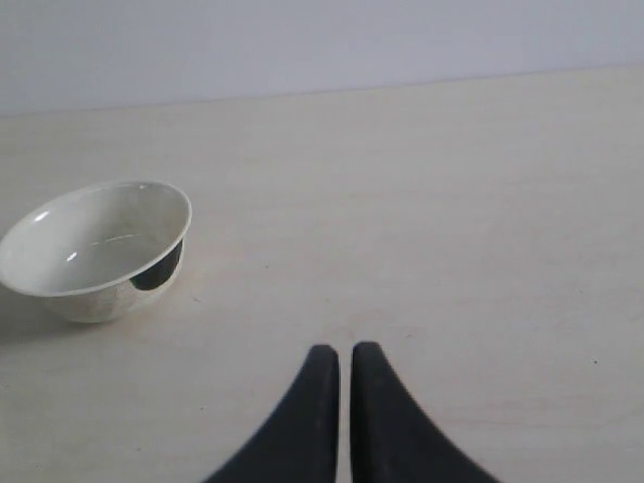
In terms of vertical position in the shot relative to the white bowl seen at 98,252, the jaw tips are further down.
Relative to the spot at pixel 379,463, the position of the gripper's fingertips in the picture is higher.
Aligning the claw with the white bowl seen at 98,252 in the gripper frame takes 7.3 in to the left and 3.2 in down.
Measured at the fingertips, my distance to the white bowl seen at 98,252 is 13.7 in.
